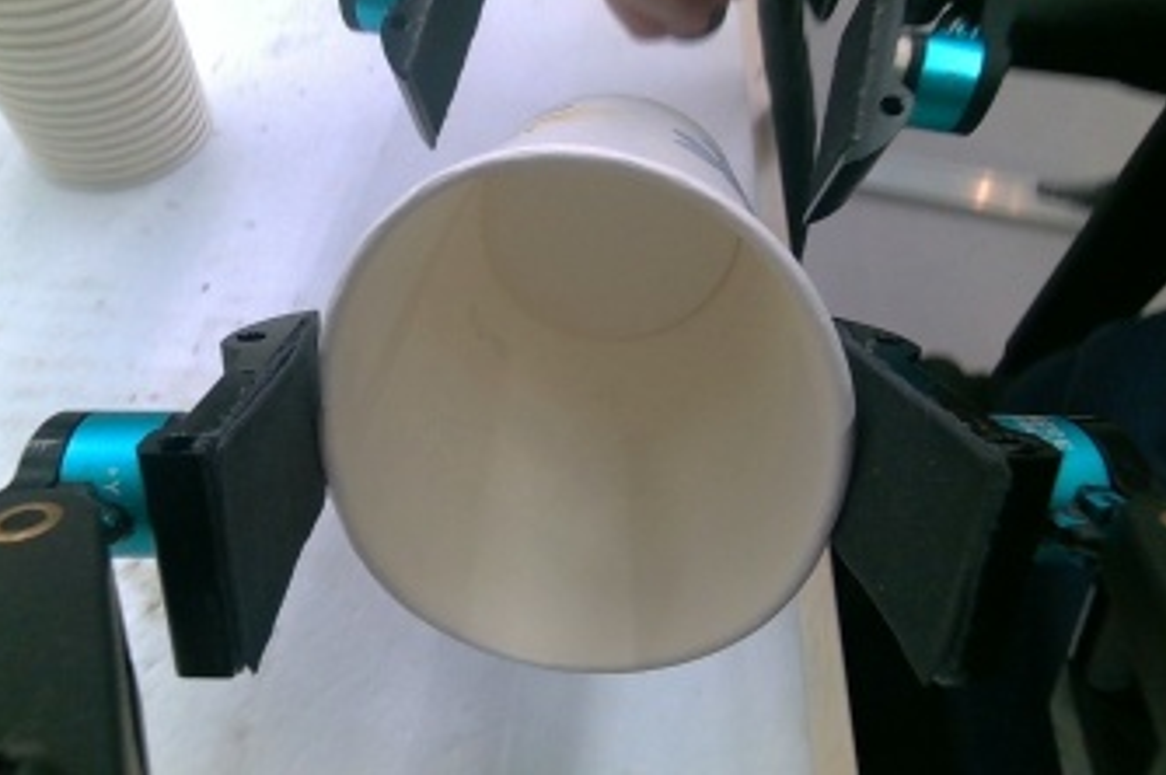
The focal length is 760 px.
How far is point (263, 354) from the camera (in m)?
0.089
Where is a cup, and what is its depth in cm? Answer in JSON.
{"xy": [588, 382], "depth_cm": 15.0}
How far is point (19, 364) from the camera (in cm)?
24.7
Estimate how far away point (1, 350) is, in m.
0.250
